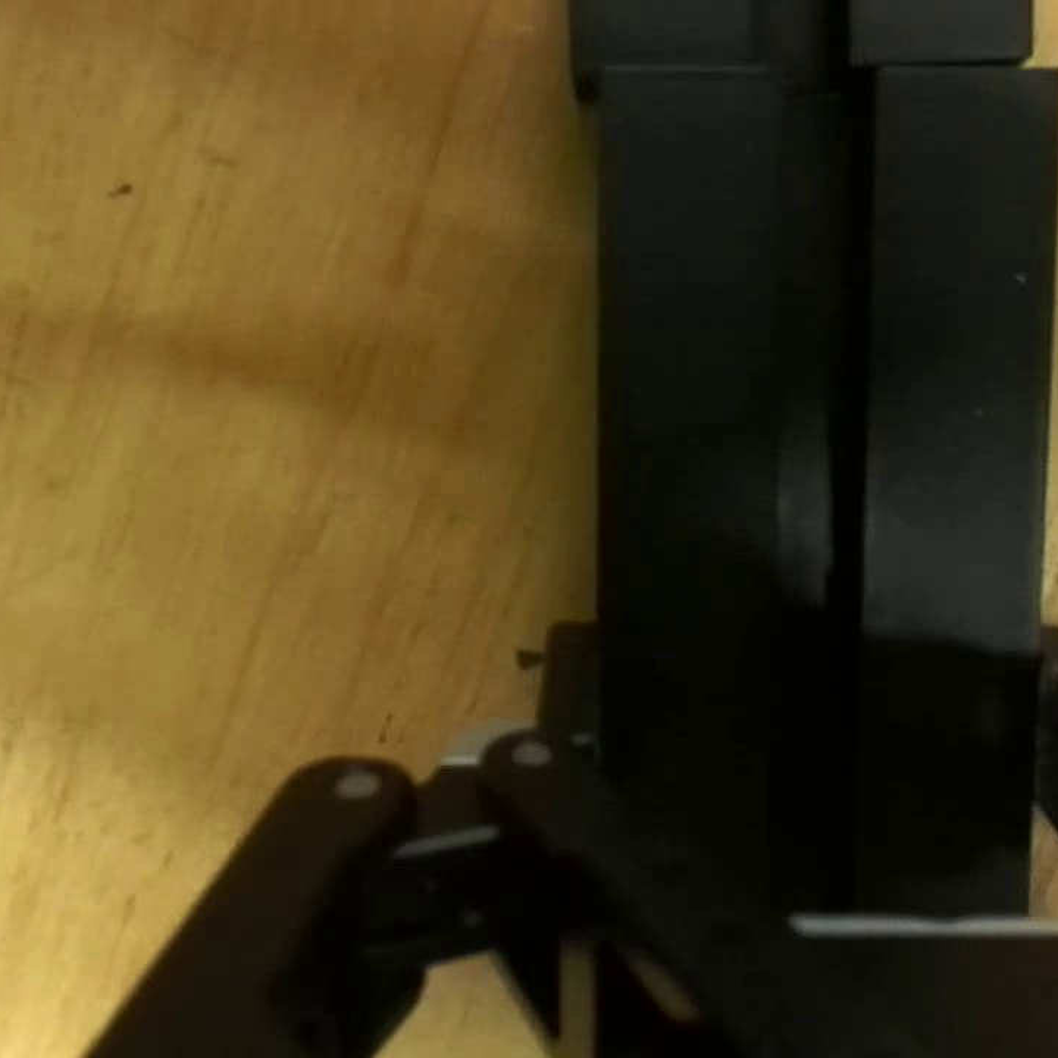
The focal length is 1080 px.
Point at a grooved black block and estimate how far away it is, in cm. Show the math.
Location: (967, 122)
Endpoints: (865, 487), (1043, 493)
Span in the image = √((1043 − 865)² + (493 − 487)²) = 178 px
Actual span ≈ 2.4 cm
Distance = focal length × actual span ÷ span in the image = 1080 × 2.4 ÷ 178 = 14.6 cm
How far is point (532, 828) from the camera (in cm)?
10.8
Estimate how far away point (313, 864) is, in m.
0.100
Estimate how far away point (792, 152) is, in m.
0.151
